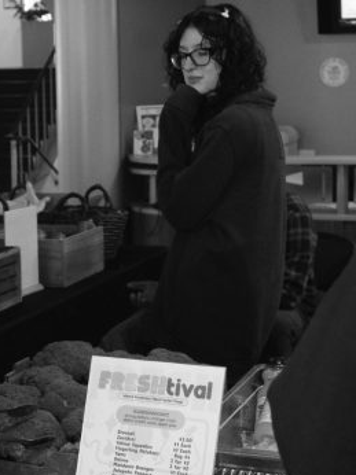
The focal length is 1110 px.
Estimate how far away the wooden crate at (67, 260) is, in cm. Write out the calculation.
Endpoints: (38, 256), (104, 256)
True size ~ 23.4 cm
Size in pixels = 104 - 38 = 66 px
Distance from the camera = focal length * true size / size in pixels = 1110 * 23.4 / 66 = 393.5 cm
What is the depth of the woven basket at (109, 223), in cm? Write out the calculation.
Endpoints: (93, 184), (118, 254)
True size ~ 30.0 cm
Size in pixels = sqrt((118 - 93)**2 + (254 - 184)**2) = 74 px
Distance from the camera = focal length * true size / size in pixels = 1110 * 30.0 / 74 = 450.0 cm
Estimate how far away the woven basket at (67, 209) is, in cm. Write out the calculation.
Endpoints: (39, 218), (90, 215)
True size ~ 19.9 cm
Size in pixels = sqrt((90 - 39)**2 + (218 - 215)**2) = 51 px
Distance from the camera = focal length * true size / size in pixels = 1110 * 19.9 / 51 = 433.1 cm
